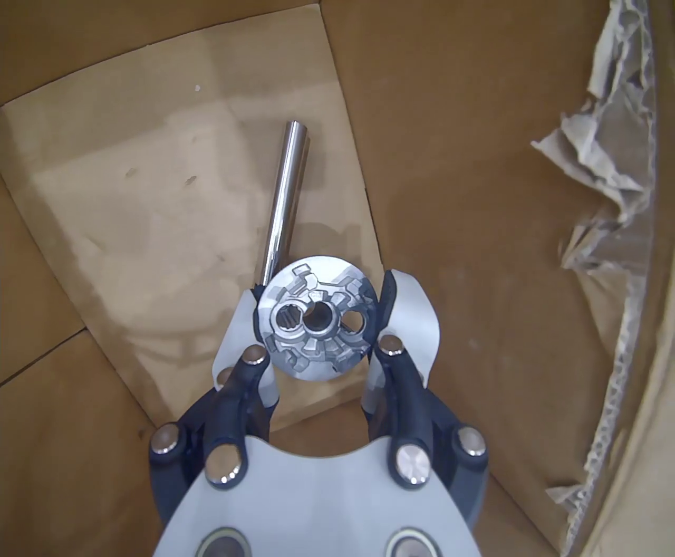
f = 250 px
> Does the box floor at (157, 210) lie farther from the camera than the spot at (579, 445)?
Yes.
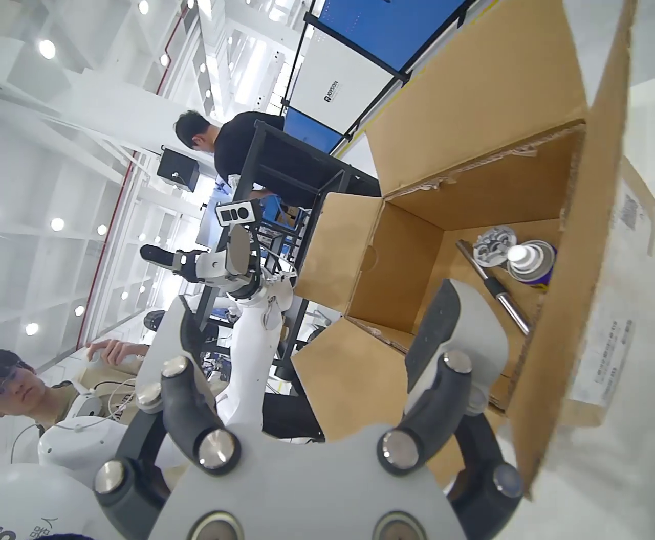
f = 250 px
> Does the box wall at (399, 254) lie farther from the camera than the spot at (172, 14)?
No.
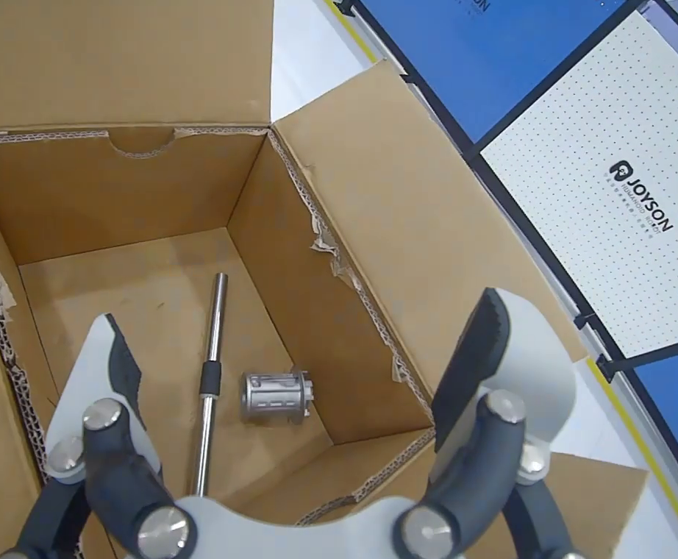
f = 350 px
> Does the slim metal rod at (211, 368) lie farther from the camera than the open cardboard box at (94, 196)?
Yes.
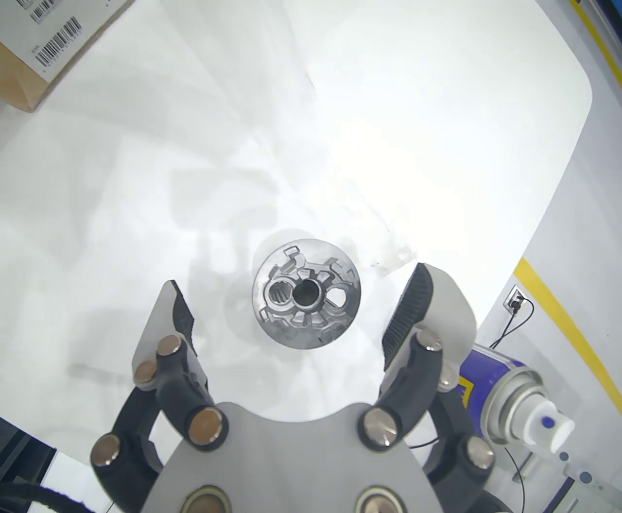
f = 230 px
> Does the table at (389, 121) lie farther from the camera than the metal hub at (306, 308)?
Yes.
